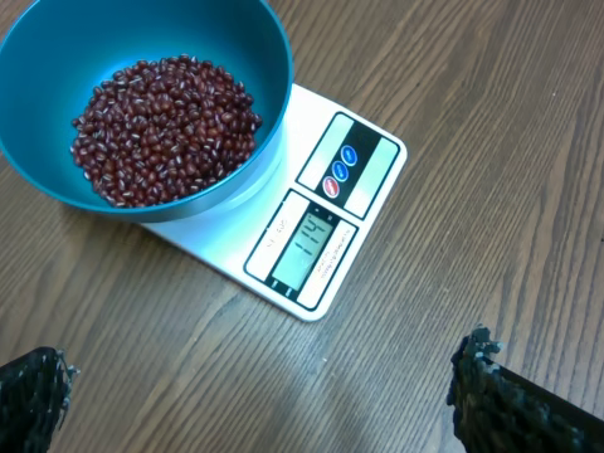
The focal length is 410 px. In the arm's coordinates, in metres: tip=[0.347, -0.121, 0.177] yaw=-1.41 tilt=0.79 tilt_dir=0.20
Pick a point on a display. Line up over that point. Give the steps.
Display: at (313, 232)
Where the gripper would land: (271, 371)
Error right in the image ≈ 0.029 m
Error up in the image ≈ 0.091 m
Image right, in the arm's axes = (cos(yaw), sin(yaw)) = (cos(-1.41), sin(-1.41)) = (0.160, -0.987)
Image up, in the arm's axes = (-sin(yaw), cos(yaw)) = (0.987, 0.160)
Move = error right × image right + error up × image up = 0.029 × (0.160, -0.987) + 0.091 × (0.987, 0.160) = (0.094, -0.014) m
New position = tip + move = (0.347, -0.121) + (0.094, -0.014) = (0.441, -0.135) m
Length of the move = √(0.094² + (-0.014)²) = 0.095 m
Lined up already (within 0.02 m)? 0.095 ≥ 0.02, so no
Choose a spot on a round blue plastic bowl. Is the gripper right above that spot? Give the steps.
Round blue plastic bowl: at (76, 39)
Where the gripper would land: (271, 371)
Error right in the image ≈ -0.127 m
Error up in the image ≈ 0.203 m
Image right, in the arm's axes = (cos(yaw), sin(yaw)) = (cos(-1.41), sin(-1.41)) = (0.160, -0.987)
Image up, in the arm's axes = (-sin(yaw), cos(yaw)) = (0.987, 0.160)
Move = error right × image right + error up × image up = -0.127 × (0.160, -0.987) + 0.203 × (0.987, 0.160) = (0.180, 0.158) m
New position = tip + move = (0.347, -0.121) + (0.180, 0.158) = (0.527, 0.037) m
Length of the move = √(0.180² + 0.158²) = 0.240 m
Lined up (within 0.02 m)? 0.240 ≥ 0.02, so no
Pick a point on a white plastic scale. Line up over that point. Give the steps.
White plastic scale: at (279, 237)
Where the gripper would land: (271, 371)
Error right in the image ≈ 0.006 m
Error up in the image ≈ 0.086 m
Image right, in the arm's axes = (cos(yaw), sin(yaw)) = (cos(-1.41), sin(-1.41)) = (0.160, -0.987)
Image up, in the arm's axes = (-sin(yaw), cos(yaw)) = (0.987, 0.160)
Move = error right × image right + error up × image up = 0.006 × (0.160, -0.987) + 0.086 × (0.987, 0.160) = (0.086, 0.008) m
New position = tip + move = (0.347, -0.121) + (0.086, 0.008) = (0.433, -0.113) m
Length of the move = √(0.086² + 0.008²) = 0.086 m
Lined up already (within 0.02 m)? 0.086 ≥ 0.02, so no
